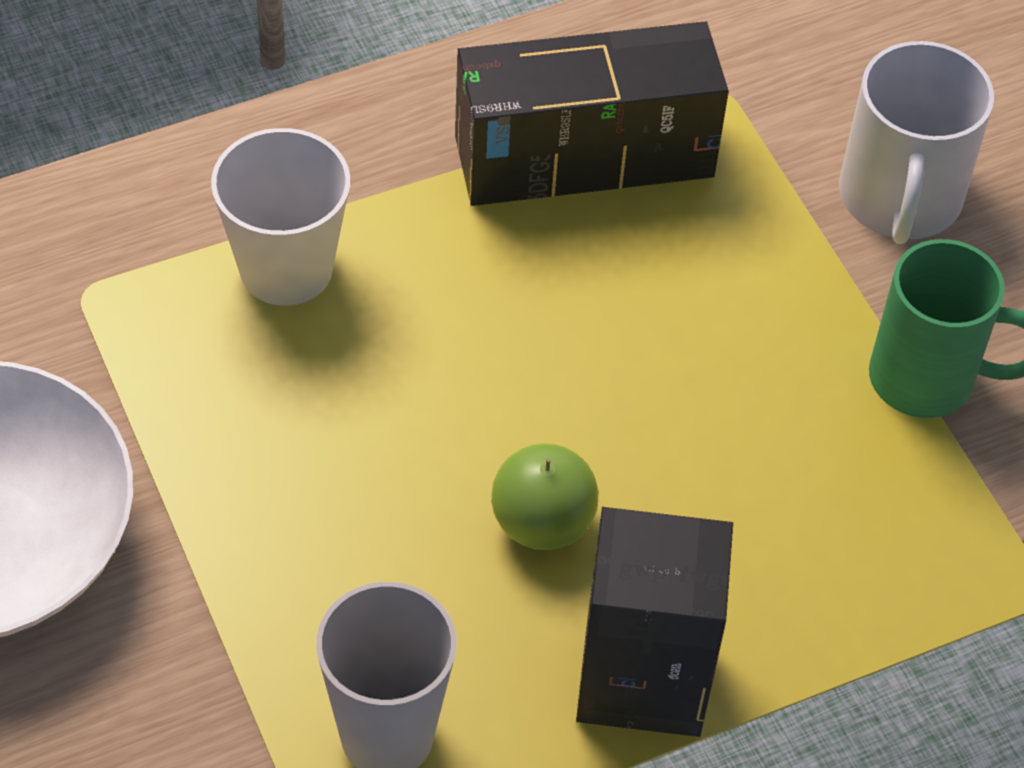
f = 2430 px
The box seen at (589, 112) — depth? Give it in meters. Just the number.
1.56
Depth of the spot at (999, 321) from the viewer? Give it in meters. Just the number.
1.48
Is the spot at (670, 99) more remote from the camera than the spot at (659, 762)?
No
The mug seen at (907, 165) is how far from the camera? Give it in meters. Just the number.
1.56
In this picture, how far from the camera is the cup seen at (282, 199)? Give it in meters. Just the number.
1.57
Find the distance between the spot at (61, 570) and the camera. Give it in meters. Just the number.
1.44
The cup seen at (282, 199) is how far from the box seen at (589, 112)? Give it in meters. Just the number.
0.21
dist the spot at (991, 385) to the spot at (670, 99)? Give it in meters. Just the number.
0.28
